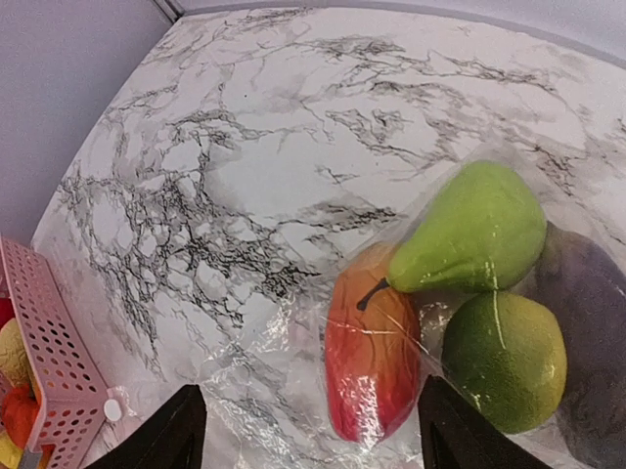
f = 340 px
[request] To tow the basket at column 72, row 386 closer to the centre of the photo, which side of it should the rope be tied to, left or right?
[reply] right
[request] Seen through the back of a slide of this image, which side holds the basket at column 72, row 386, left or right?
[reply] right
